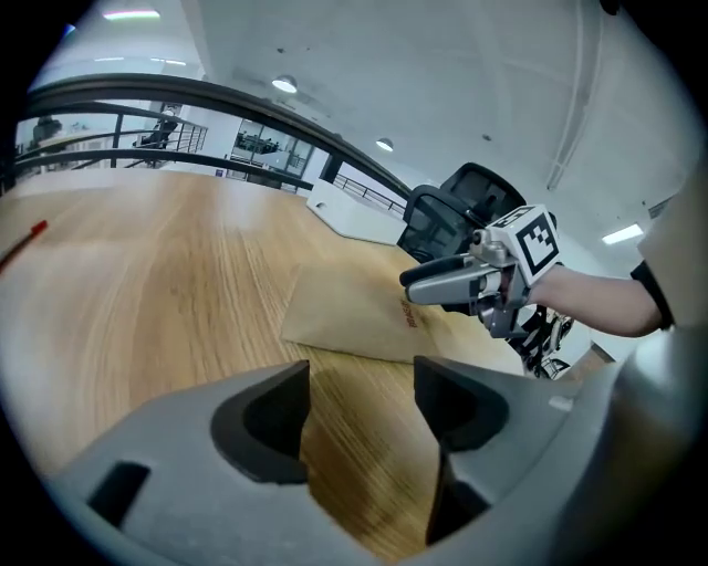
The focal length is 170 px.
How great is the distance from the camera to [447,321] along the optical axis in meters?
0.28

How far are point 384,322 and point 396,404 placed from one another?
3.74 inches

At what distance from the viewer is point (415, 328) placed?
21.3 centimetres

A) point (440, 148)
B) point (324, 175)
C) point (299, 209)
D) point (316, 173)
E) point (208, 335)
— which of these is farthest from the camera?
point (316, 173)

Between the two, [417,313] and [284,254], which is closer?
[284,254]

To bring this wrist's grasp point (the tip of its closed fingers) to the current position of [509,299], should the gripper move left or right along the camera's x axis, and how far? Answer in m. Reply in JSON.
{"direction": "right", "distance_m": 0.153}

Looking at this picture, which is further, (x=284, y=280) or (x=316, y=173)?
(x=316, y=173)

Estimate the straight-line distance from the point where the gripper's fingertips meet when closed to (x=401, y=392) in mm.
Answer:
52

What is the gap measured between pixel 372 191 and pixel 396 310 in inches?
237.33

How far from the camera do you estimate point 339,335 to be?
147 mm

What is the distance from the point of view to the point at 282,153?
16.866 feet

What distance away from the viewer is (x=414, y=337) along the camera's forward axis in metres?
0.20

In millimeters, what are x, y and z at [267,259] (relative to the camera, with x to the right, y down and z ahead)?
(-111, -24, 184)

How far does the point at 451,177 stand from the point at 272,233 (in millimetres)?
682

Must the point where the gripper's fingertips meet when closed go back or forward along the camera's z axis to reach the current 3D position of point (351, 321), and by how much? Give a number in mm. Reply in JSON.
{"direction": "forward", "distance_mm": 60}

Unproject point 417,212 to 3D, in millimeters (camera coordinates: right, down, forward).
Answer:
(237, -275, 641)

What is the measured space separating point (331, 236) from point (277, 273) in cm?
19.6

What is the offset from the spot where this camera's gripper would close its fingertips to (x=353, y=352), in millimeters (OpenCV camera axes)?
(-14, 10, 28)

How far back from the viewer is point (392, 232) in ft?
1.60

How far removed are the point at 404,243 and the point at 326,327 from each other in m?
0.67

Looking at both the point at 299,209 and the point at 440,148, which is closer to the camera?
the point at 299,209

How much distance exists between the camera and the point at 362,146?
4782mm

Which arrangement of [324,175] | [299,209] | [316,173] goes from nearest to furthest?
[299,209] → [324,175] → [316,173]

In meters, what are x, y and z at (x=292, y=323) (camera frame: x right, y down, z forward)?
(-0.057, 0.037, 0.133)

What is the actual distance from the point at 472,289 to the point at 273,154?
7598 mm

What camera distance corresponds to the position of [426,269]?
9.25 inches

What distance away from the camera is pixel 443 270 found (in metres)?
0.23
